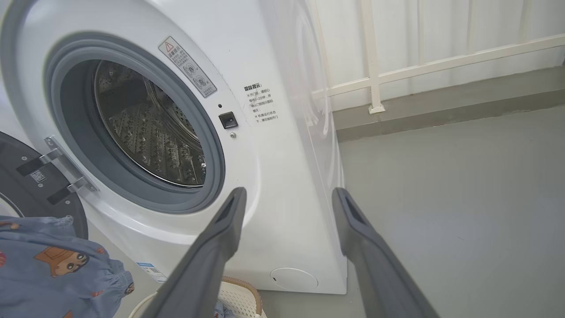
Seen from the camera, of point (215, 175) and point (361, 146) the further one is point (361, 146).
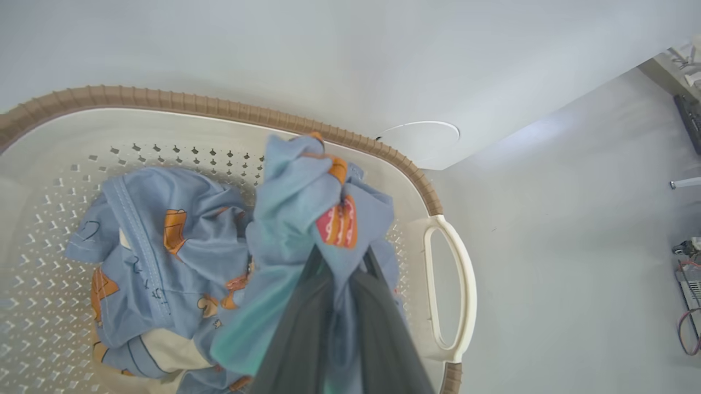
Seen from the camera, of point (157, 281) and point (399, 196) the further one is point (399, 196).
